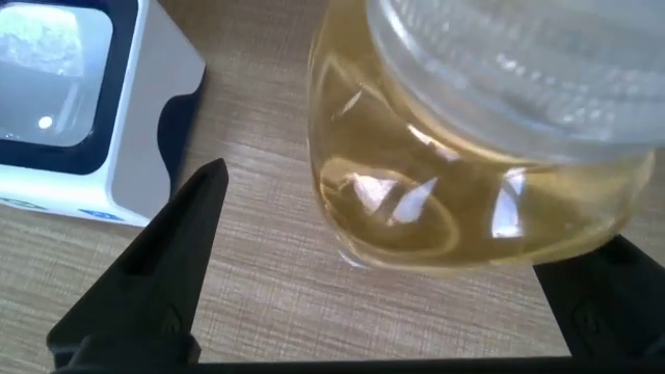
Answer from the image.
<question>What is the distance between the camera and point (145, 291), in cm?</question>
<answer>7.2 centimetres</answer>
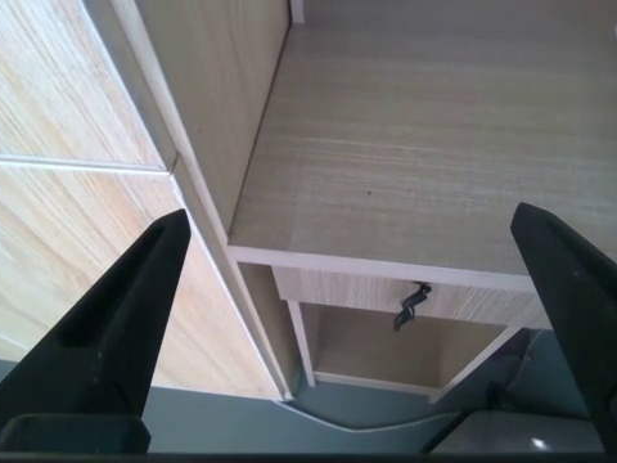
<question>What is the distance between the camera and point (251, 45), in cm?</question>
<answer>36.1 centimetres</answer>
